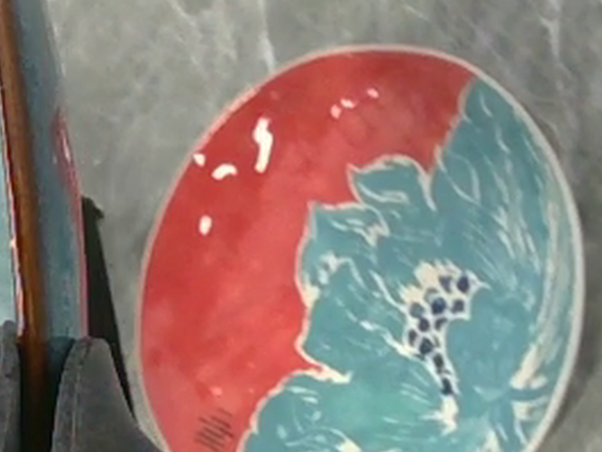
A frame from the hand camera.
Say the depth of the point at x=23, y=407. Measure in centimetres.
10.6 cm

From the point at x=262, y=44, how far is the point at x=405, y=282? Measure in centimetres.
15.9 cm

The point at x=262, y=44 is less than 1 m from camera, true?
yes

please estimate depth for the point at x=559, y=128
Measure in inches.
16.0 in

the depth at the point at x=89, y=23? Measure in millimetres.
601 mm

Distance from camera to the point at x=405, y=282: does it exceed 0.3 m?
yes

